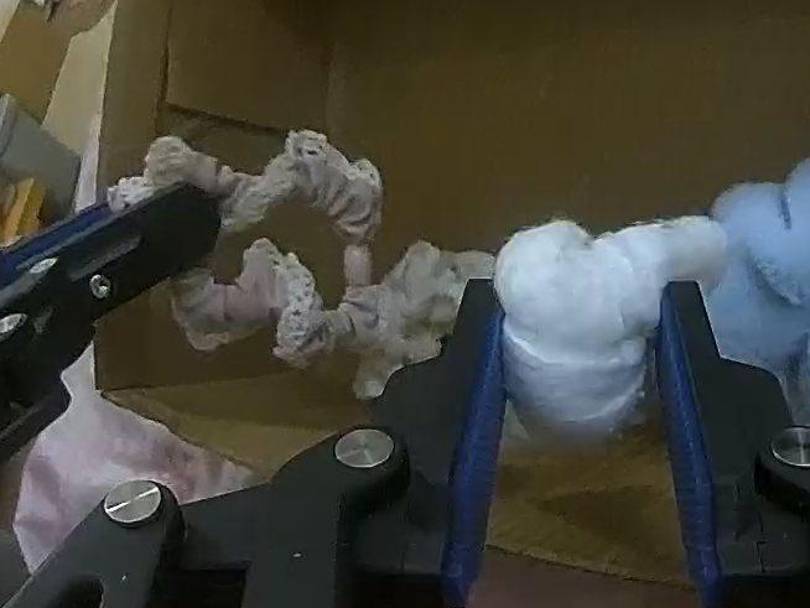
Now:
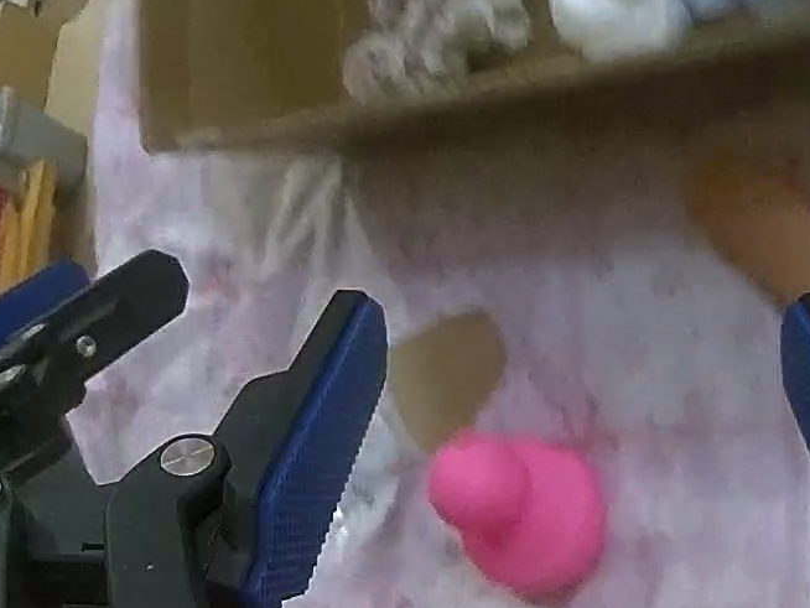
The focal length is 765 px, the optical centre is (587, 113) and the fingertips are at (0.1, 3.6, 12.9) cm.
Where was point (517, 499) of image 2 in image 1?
out of view
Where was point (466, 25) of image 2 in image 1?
[432, 305]
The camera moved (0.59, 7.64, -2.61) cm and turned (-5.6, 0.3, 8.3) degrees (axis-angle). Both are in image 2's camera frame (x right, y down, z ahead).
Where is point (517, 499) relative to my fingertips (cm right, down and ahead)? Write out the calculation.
Same point in image 1: out of view, so can't triangulate
Depth ≈ 17.9 cm
Right of the camera ≈ -1.8 cm
Down from the camera ≈ 10.0 cm
Offset = (right, down, depth) - fingertips = (-1.8, 10.0, 17.9) - (0.1, 3.6, 12.9) = (-1.9, 6.4, 5.0) cm
Would closing now pinch that exact spot? no
